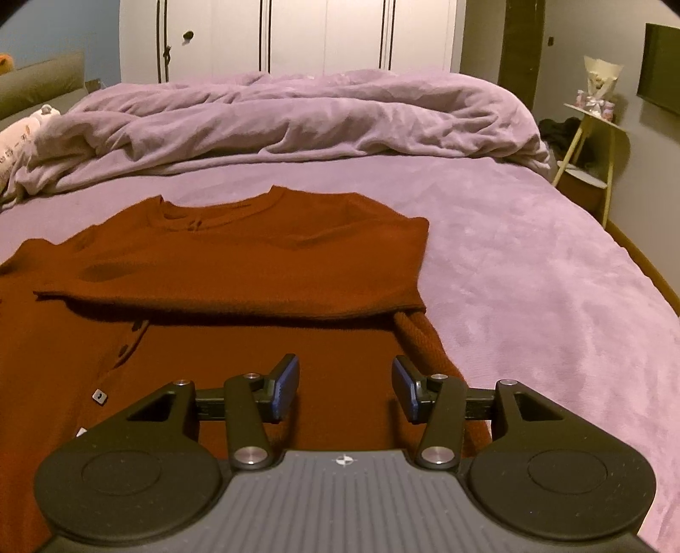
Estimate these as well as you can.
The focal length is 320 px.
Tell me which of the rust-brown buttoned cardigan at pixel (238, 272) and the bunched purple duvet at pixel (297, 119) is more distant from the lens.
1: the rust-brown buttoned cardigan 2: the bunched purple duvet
2
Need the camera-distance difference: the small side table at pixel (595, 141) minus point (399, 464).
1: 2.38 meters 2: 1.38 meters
2
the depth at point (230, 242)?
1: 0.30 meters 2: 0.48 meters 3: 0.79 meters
1
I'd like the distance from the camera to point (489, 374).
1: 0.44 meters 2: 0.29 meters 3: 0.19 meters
3
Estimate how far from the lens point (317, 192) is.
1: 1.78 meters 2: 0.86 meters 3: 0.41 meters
3
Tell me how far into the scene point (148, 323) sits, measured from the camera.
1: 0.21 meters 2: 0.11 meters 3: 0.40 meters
1
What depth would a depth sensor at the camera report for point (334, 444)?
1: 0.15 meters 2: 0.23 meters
1
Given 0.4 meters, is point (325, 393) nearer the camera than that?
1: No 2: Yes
2
